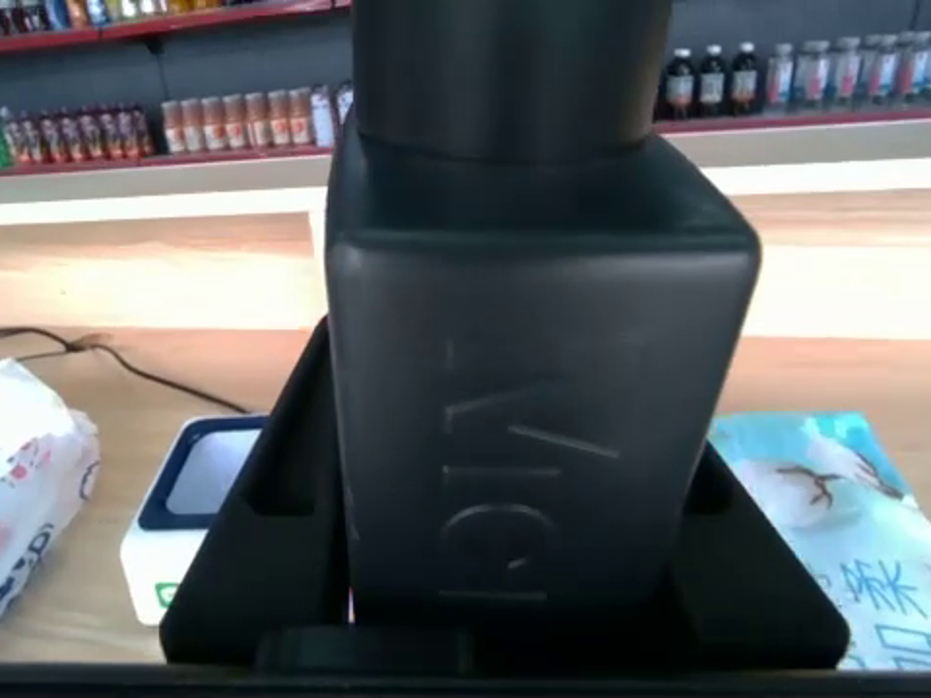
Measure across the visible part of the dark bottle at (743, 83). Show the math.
Real size ≈ 16.8 cm
Edge pixels: (743, 43), (743, 113)
Apparent size = 113 - 43 = 70 px
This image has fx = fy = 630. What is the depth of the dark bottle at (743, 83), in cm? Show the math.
Depth = focal length × real size / apparent size = 630 × 16.8 / 70 = 151.2 cm
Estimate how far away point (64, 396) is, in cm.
58.0
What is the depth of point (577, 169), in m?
0.062
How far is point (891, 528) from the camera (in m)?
0.268
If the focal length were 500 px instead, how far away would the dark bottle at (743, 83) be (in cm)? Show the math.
Depth = focal length × real size / apparent size = 500 × 16.8 / 70 = 120.0 cm
